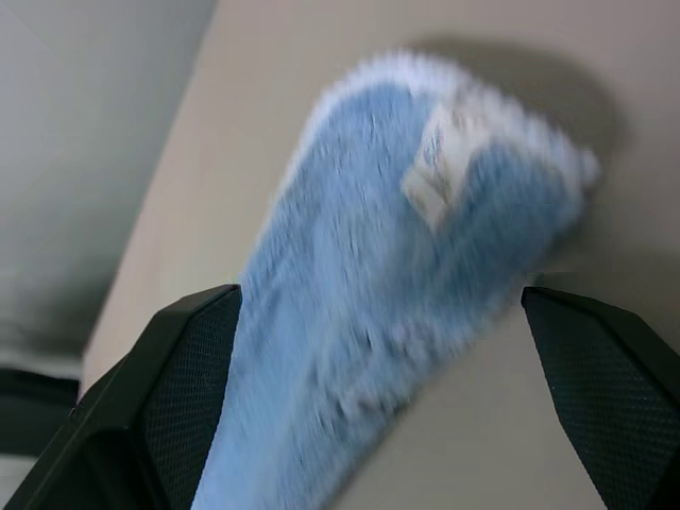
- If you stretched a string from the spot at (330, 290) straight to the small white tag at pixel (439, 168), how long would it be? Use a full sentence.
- A straight line from the spot at (330, 290) to the small white tag at pixel (439, 168) would be 5.7 cm long.
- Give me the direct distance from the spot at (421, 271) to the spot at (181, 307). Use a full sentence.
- Taking depth into account, the spot at (421, 271) and the spot at (181, 307) are 5.8 cm apart.
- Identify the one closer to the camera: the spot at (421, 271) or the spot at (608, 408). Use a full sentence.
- Of the spot at (608, 408) and the spot at (421, 271), the one nearer the lens is the spot at (608, 408).
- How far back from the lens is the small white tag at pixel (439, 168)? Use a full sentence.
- The z-distance from the camera to the small white tag at pixel (439, 168) is 10.0 cm.
